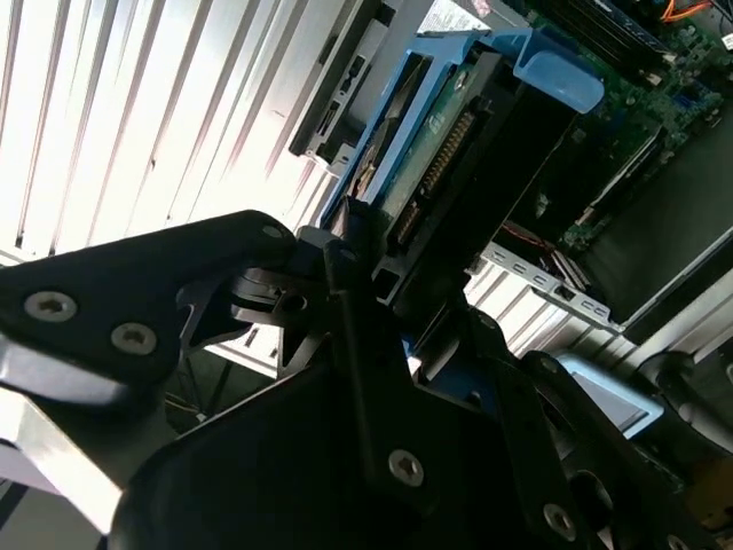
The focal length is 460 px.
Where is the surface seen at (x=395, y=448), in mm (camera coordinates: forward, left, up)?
(67, -5, -26)

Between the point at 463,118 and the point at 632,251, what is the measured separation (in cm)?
42.8

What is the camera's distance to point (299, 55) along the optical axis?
456mm

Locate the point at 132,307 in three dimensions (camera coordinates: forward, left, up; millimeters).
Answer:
(73, 38, -6)

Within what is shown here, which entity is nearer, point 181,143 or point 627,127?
point 627,127

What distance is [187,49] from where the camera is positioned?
456 mm

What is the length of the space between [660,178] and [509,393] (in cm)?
50.1

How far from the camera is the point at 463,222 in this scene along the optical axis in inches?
4.61

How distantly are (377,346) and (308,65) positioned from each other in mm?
441

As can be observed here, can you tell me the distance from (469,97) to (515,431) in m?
0.079

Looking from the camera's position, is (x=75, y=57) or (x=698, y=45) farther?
(x=75, y=57)

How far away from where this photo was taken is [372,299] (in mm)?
100

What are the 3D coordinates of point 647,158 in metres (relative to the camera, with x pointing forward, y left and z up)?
(0.474, -0.299, 0.120)

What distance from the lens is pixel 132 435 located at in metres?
0.065

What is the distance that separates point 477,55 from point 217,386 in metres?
1.771

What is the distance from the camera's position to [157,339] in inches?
2.78

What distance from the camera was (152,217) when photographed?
1.821 ft

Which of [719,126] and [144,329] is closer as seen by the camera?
[144,329]

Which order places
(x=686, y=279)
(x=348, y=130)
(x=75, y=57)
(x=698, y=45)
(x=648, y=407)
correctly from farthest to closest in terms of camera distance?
(x=648, y=407)
(x=75, y=57)
(x=698, y=45)
(x=686, y=279)
(x=348, y=130)

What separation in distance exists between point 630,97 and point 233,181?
1.417ft

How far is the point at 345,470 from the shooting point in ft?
0.220

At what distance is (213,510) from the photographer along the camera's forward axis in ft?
0.180

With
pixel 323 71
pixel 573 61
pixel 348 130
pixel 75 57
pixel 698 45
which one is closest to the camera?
pixel 573 61
